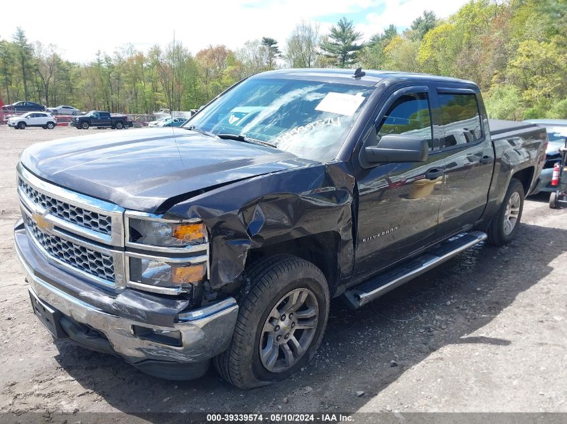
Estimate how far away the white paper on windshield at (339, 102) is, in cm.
356.8
